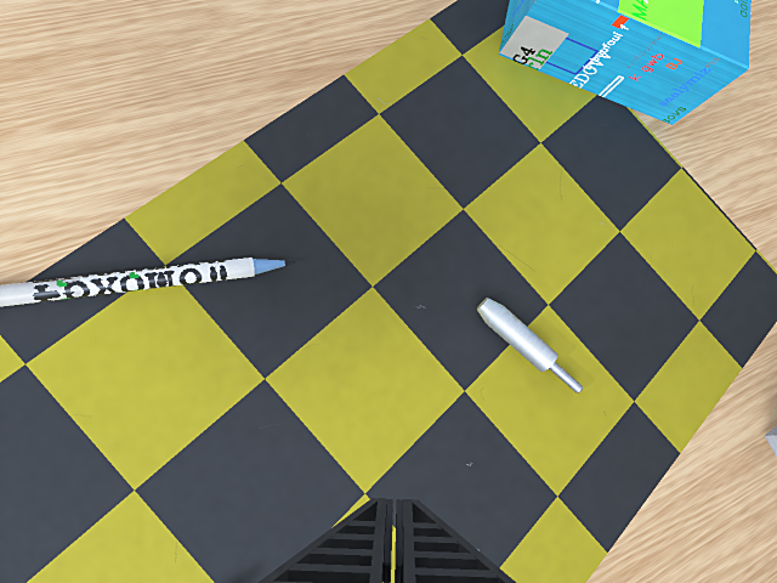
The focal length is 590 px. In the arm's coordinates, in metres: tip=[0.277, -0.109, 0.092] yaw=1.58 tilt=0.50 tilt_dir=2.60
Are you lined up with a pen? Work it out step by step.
Pen: pixel (134, 281)
Spot straight below the gripper: (338, 490)
Offset right in the image ≈ -0.080 m
Offset up in the image ≈ 0.071 m
Image right, in the arm's axes = (cos(yaw), sin(yaw)) = (cos(1.58), sin(1.58)) = (-0.009, 1.000)
Image up, in the arm's axes = (-sin(yaw), cos(yaw)) = (-1.000, -0.009)
Move = offset right × image right + offset up × image up = -0.080 × (-0.009, 1.000) + 0.071 × (-1.000, -0.009) = (-0.070, -0.081) m
New position = tip + move = (0.277, -0.109) + (-0.070, -0.081) = (0.207, -0.190) m
Length of the move = √((-0.070)² + (-0.081)²) = 0.107 m
Lined up (within 0.02 m)? 0.107 ≥ 0.02, so no
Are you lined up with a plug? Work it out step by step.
Plug: pixel (523, 340)
Spot straight below the gripper: (338, 490)
Offset right in the image ≈ 0.073 m
Offset up in the image ≈ 0.061 m
Image right, in the arm's axes = (cos(yaw), sin(yaw)) = (cos(1.58), sin(1.58)) = (-0.009, 1.000)
Image up, in the arm's axes = (-sin(yaw), cos(yaw)) = (-1.000, -0.009)
Move = offset right × image right + offset up × image up = 0.073 × (-0.009, 1.000) + 0.061 × (-1.000, -0.009) = (-0.062, 0.072) m
New position = tip + move = (0.277, -0.109) + (-0.062, 0.072) = (0.215, -0.037) m
Length of the move = √((-0.062)² + 0.072²) = 0.095 m
Lined up (within 0.02 m)? 0.095 ≥ 0.02, so no
